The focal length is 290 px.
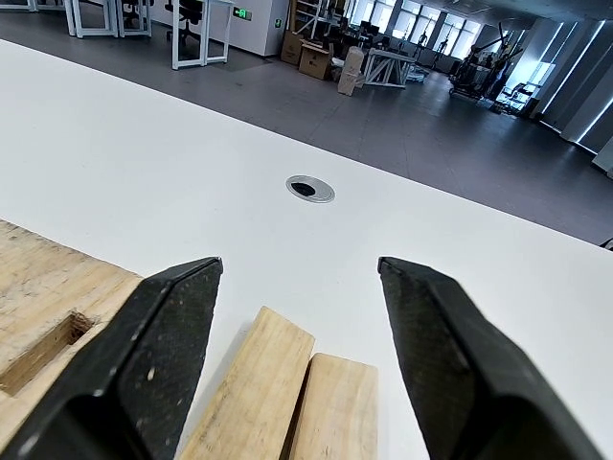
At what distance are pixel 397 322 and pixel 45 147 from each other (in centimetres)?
34.9

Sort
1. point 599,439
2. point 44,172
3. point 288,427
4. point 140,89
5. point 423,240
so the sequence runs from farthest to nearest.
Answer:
point 140,89, point 423,240, point 44,172, point 599,439, point 288,427

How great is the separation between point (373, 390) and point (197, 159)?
29.0cm

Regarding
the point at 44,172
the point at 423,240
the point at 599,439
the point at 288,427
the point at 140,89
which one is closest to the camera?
the point at 288,427

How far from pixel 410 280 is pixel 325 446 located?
0.087m

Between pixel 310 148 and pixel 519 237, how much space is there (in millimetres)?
304

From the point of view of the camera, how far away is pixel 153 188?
264 mm

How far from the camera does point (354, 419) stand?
0.133 m

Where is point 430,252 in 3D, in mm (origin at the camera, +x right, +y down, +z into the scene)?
(131, 4, 298)

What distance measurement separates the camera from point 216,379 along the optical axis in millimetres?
154

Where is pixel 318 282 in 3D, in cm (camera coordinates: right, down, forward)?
(1.2, 2.6, 22.6)

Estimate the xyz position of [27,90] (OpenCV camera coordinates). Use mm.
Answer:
(-339, -195, 351)

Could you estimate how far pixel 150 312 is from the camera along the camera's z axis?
0.063 m

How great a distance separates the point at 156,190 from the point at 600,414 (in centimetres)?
38.4

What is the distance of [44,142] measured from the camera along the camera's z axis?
0.278 meters

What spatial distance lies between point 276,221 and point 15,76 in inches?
16.67

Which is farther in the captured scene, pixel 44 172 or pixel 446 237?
pixel 446 237

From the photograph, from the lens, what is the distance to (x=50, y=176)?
24.3 cm

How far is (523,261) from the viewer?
1.081 ft

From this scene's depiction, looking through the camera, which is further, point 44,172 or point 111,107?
point 111,107

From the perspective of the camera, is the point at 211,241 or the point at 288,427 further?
the point at 211,241

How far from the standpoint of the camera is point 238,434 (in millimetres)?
117

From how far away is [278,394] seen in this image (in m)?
0.133
